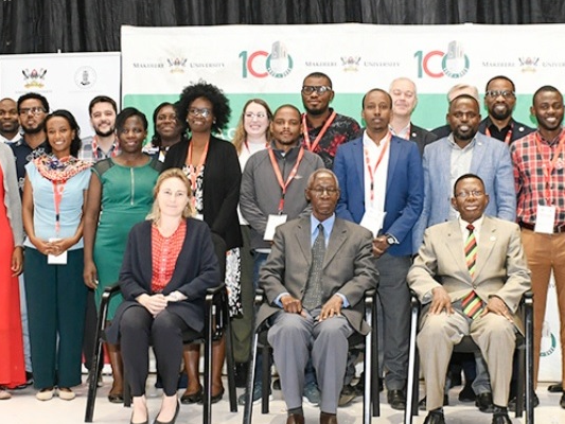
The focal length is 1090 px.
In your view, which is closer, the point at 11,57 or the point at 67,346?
the point at 67,346

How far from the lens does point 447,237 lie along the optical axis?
4.77 metres

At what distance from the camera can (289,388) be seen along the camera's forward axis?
4.50 metres

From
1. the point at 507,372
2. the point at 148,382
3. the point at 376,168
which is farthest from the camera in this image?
the point at 148,382

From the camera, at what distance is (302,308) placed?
4.70 m

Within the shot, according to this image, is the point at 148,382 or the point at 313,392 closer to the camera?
the point at 313,392

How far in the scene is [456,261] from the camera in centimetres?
472

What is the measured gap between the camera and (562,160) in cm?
520

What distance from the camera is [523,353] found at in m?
4.54

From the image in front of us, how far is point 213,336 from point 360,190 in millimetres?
993

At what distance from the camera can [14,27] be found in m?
7.41

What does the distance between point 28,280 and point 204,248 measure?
1182mm

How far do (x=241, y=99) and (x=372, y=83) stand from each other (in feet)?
2.65

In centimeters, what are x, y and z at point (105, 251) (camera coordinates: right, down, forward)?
(-88, 20, 547)

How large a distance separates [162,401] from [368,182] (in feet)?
4.66

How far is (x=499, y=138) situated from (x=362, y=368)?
1537 mm

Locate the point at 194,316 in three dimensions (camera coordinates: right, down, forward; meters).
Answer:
(-0.39, 0.46, 4.82)

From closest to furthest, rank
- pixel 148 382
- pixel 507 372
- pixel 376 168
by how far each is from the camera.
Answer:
pixel 507 372 → pixel 376 168 → pixel 148 382

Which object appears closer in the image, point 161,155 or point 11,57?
point 161,155

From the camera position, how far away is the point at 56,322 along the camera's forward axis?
5623mm

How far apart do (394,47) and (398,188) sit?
5.55 ft

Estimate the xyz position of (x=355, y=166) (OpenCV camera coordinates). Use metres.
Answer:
(0.35, -0.22, 5.23)

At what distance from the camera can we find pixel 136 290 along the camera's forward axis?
16.0 ft
